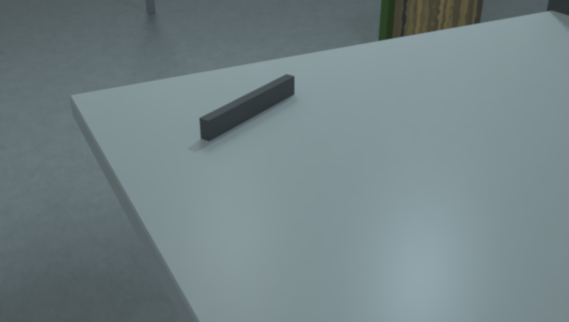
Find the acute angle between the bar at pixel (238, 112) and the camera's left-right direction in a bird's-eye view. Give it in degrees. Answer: approx. 54 degrees
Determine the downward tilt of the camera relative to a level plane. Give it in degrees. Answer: approx. 29 degrees
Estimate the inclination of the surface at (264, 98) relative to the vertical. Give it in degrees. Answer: approx. 0 degrees
